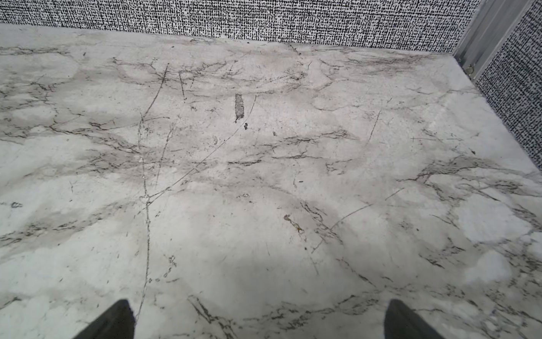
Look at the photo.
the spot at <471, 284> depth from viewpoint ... 18 cm
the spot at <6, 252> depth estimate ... 17 cm
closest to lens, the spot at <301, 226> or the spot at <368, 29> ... the spot at <301, 226>
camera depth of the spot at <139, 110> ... 27 cm
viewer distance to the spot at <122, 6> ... 39 cm
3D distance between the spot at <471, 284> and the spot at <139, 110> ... 32 cm
